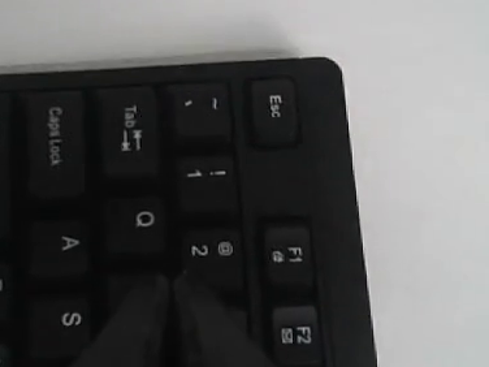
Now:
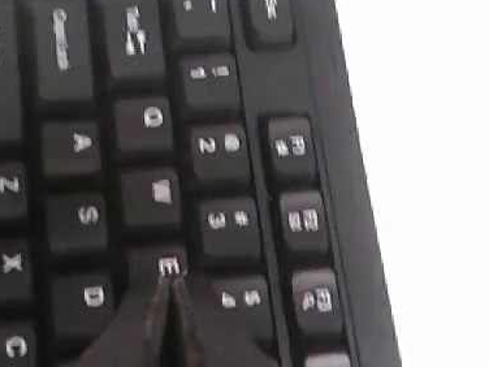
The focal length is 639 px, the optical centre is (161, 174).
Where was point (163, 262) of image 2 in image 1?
out of view
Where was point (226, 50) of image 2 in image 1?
[226, 149]
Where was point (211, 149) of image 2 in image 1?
[203, 253]
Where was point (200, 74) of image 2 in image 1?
[197, 174]
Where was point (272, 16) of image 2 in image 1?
[276, 118]
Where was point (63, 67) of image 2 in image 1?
[54, 163]
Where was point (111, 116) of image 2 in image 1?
[101, 216]
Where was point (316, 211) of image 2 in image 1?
[312, 328]
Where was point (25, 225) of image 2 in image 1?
[6, 330]
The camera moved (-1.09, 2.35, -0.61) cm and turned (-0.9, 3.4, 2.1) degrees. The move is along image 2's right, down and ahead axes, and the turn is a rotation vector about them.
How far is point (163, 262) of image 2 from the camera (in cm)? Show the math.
In image 1: out of view, so can't triangulate
Estimated depth ≈ 15.5 cm
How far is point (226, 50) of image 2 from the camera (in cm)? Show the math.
In image 1: (226, 149)
Lens distortion: small
Without the rotation = (226, 149) rotated by (0.9, -3.4, -2.1) degrees = (187, 137)
Shift in y = 137 - 50 = 87 px
Pixels from centre = 137 - 174 = -37 px
Depth = (focal length × move down - pixels from centre × move ahead) / shift = (639 × 2.35 - (-37) × (-0.61)) / 87 = (1501.65 - 22.57) / 87 = 1479.08 / 87 = 17.0 cm
